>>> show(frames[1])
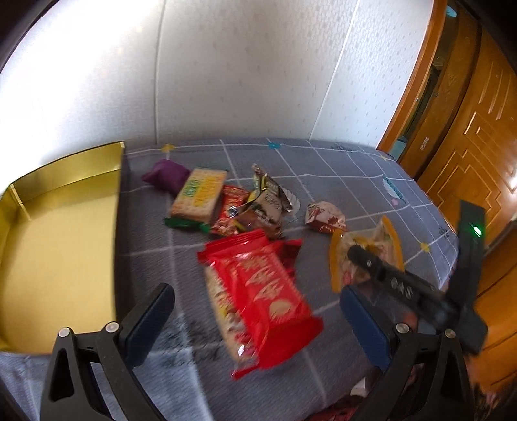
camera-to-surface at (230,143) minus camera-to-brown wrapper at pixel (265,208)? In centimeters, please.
about 14.1cm

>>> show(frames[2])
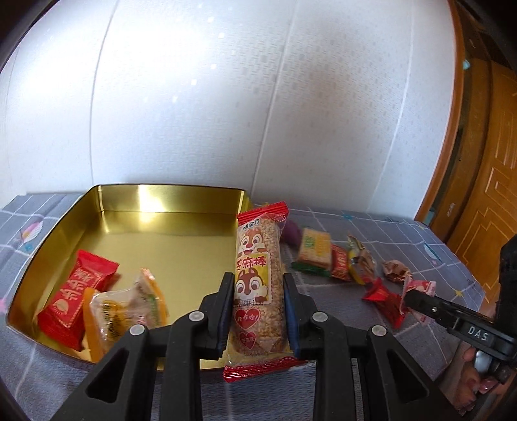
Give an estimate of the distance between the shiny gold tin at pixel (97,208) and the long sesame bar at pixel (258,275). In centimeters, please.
about 33.0cm

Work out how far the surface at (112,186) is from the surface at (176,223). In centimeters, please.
about 13.4cm

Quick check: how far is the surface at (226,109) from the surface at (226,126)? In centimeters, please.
about 3.5cm

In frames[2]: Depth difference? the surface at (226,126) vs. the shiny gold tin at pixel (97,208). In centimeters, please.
about 9.7cm

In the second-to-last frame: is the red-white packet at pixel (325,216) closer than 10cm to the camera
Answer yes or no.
no

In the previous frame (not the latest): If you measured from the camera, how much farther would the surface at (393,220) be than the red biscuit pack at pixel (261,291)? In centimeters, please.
about 17.3cm

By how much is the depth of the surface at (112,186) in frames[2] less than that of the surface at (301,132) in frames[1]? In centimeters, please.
20.7cm

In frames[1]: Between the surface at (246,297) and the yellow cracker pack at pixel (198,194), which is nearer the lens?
the surface at (246,297)

